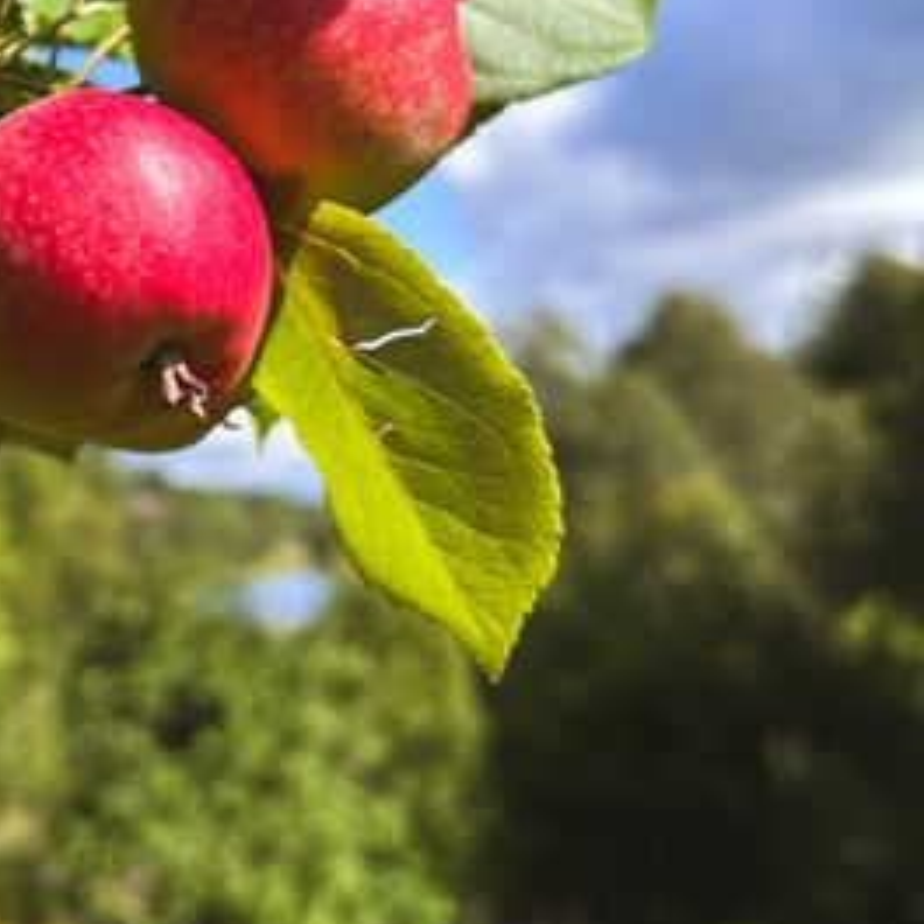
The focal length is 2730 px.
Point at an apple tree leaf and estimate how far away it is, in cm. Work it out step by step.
Pixel: (411, 432)
Endpoints: (306, 218), (516, 638)
Span in pixels = √((516 - 306)² + (638 - 218)²) = 470 px
Real span ≈ 7.5 cm
Distance = focal length · real span / span in pixels = 2730 · 7.5 / 470 = 43.6 cm
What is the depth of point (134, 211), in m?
0.405
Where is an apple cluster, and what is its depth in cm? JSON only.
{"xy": [15, 218], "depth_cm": 40.5}
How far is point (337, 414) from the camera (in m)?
0.444
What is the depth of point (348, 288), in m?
0.435
